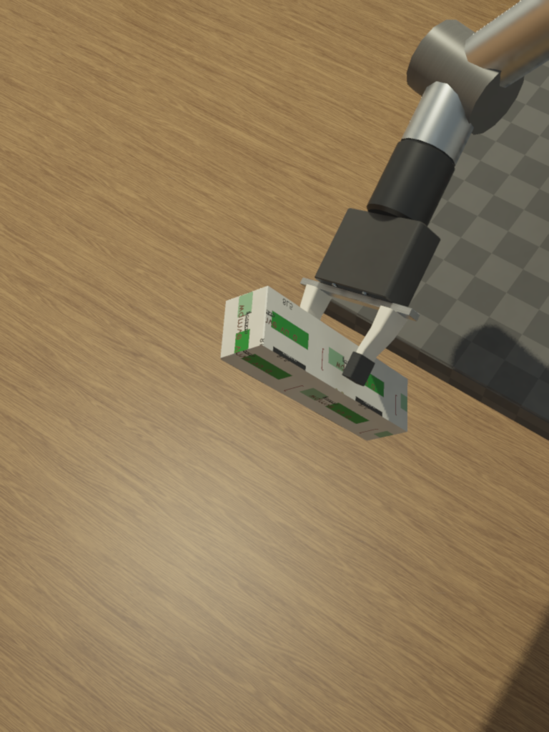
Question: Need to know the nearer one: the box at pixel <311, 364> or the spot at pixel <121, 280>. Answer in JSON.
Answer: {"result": "box at pixel <311, 364>"}

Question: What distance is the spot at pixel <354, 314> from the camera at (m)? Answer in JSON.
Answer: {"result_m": 0.93}

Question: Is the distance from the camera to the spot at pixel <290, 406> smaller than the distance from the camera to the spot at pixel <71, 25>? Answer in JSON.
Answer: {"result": true}

